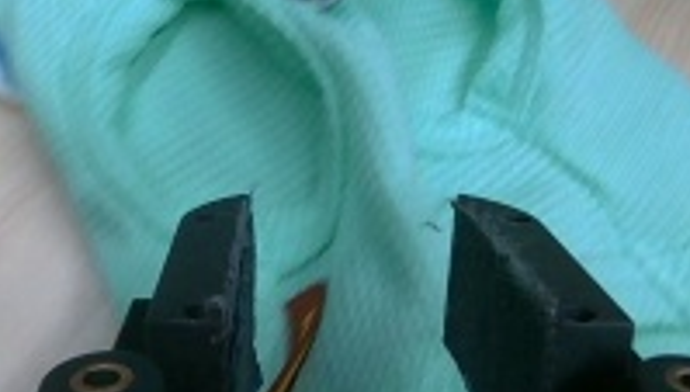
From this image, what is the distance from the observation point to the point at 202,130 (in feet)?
0.537

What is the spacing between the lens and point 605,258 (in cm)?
16.0

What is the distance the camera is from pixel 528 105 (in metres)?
0.174

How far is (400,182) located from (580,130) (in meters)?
0.058

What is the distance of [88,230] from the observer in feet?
0.509

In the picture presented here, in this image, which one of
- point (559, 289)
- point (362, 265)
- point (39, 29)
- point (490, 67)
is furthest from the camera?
point (490, 67)

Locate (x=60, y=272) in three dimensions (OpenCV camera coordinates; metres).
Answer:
(-0.059, 0.016, 0.153)

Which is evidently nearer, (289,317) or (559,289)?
(559,289)

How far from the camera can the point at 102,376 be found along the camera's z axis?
2.72 inches

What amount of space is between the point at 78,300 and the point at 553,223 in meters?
0.101

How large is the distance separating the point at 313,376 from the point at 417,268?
2.7cm

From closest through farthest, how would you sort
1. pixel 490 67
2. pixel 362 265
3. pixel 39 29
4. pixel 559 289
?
pixel 559 289
pixel 362 265
pixel 39 29
pixel 490 67

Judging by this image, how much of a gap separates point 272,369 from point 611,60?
11.1 centimetres

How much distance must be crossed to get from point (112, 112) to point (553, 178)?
0.315 feet

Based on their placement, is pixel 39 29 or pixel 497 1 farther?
pixel 497 1

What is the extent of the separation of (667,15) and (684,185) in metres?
0.057

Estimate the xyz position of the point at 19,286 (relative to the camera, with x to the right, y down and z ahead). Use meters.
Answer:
(-0.067, 0.019, 0.150)

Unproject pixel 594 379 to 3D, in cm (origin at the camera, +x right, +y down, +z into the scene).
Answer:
(2.4, 1.8, 7.5)

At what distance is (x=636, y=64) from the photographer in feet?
0.617

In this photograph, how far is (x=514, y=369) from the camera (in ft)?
0.265

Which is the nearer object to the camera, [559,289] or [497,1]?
[559,289]

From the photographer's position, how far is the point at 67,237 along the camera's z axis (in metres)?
0.156

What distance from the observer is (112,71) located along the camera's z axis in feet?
0.528
